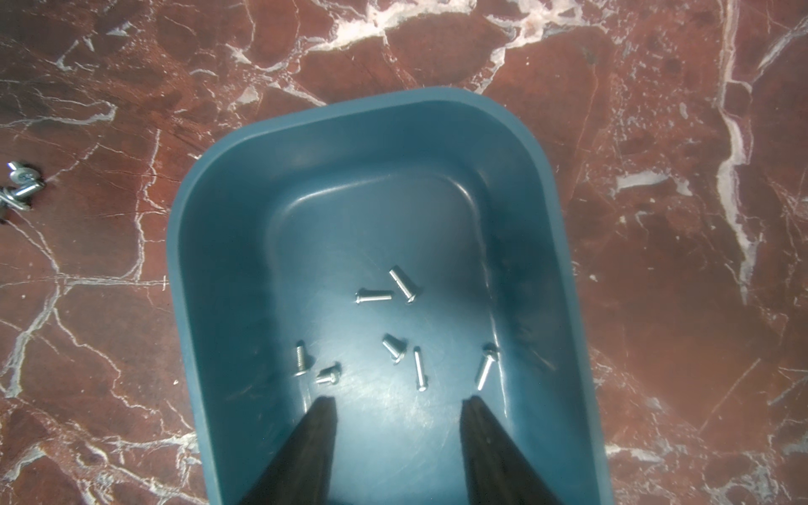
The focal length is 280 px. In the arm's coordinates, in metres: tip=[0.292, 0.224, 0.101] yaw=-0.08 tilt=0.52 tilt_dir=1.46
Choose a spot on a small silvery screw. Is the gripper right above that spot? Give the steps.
Small silvery screw: pixel (416, 349)
Spot straight below the gripper: (397, 341)
Gap right in the image ≈ 0.012 m
Gap up in the image ≈ -0.005 m
Image right, in the arm's axes = (cos(yaw), sin(yaw)) = (cos(-0.08), sin(-0.08)) = (0.997, -0.080)
Image up, in the arm's axes = (-sin(yaw), cos(yaw)) = (0.080, 0.997)
Move = gap right × image right + gap up × image up = 0.012 × (0.997, -0.080) + (-0.005) × (0.080, 0.997) = (0.012, -0.006) m
New position = tip + move = (0.292, 0.224) + (0.012, -0.006) = (0.304, 0.218) m
Distance to move = √(0.012² + (-0.006)²) = 0.013 m
Lined up (within 0.02 m)? 0.013 < 0.02, so yes
